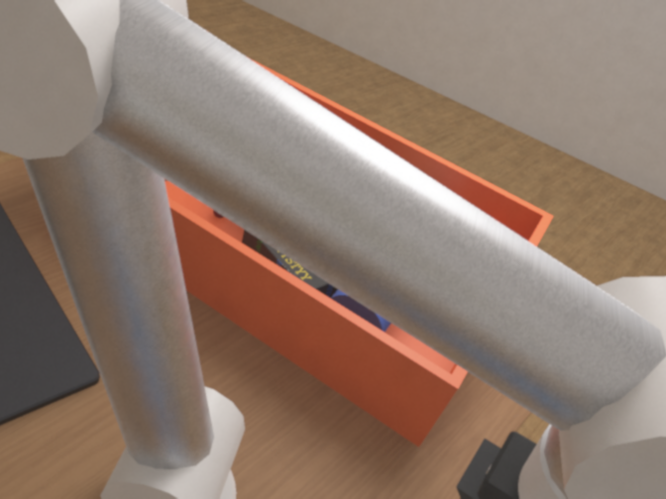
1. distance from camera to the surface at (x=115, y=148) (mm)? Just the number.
302
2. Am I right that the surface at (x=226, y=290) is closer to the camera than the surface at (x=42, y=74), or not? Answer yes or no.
no
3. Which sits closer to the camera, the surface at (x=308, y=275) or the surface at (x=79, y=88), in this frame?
surface at (x=79, y=88)
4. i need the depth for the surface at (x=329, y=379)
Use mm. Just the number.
738
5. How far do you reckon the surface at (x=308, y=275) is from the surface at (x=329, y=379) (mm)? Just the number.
129
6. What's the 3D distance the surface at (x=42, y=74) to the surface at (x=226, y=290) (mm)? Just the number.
521
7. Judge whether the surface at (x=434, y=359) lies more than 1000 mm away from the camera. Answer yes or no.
no
